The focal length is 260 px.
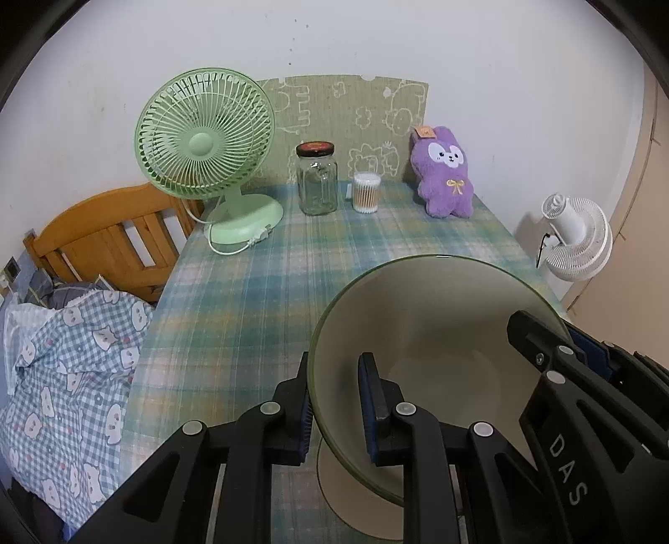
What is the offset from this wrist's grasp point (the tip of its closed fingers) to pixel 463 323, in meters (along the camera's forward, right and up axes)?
(0.004, 0.072, 0.017)

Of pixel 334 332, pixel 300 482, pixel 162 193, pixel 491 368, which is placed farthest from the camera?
pixel 162 193

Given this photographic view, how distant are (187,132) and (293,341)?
0.314 meters

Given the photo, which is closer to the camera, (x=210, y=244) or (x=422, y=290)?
(x=422, y=290)

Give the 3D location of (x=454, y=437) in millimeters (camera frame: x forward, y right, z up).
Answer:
(64, 36, -45)

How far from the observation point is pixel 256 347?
30.6 centimetres

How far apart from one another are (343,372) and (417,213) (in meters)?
0.486

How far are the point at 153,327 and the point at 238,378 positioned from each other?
18.0cm

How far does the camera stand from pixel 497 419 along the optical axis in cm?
12.0

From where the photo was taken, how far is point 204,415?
242mm

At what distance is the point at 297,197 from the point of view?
1.851ft

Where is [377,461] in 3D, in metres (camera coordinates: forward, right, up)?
(0.064, 0.012, -0.051)

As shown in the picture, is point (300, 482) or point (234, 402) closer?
point (300, 482)

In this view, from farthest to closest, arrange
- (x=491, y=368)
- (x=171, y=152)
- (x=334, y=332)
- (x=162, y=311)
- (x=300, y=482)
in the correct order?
(x=162, y=311) → (x=171, y=152) → (x=300, y=482) → (x=491, y=368) → (x=334, y=332)

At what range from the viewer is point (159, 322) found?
32.6 cm

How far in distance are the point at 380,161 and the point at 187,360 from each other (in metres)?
0.573

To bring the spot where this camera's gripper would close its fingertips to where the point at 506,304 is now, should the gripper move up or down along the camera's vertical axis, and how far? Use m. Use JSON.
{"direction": "up", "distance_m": 0.028}

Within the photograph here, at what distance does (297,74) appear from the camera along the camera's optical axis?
0.385 meters

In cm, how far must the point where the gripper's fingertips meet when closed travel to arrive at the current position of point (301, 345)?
18.7

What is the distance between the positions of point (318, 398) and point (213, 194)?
15.48 inches

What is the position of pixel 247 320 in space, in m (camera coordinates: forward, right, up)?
(0.334, -0.123, -0.040)

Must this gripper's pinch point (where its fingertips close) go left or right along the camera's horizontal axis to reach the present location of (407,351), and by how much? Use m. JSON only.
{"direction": "right", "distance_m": 0.039}

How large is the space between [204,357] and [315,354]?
263mm

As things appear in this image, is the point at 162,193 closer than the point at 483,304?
No

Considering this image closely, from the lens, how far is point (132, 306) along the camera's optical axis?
0.628 metres

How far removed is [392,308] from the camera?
128 millimetres

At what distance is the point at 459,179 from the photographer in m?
0.465
